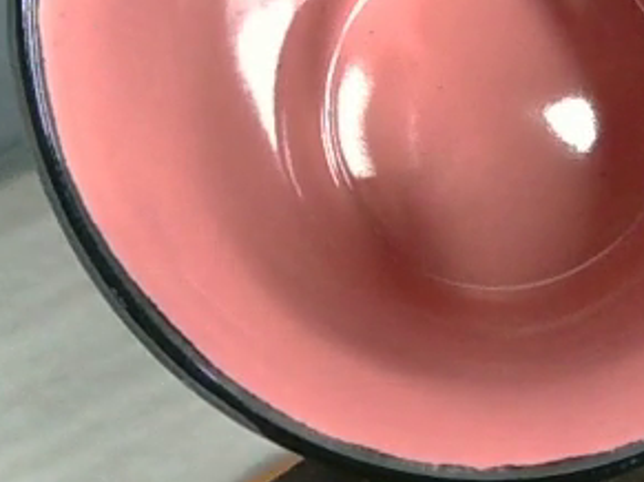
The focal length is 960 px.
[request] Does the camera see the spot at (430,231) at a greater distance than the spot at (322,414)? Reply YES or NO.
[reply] YES.
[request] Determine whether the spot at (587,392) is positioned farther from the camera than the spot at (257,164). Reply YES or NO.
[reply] NO.
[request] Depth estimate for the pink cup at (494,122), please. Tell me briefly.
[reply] It's 13.1 cm away.
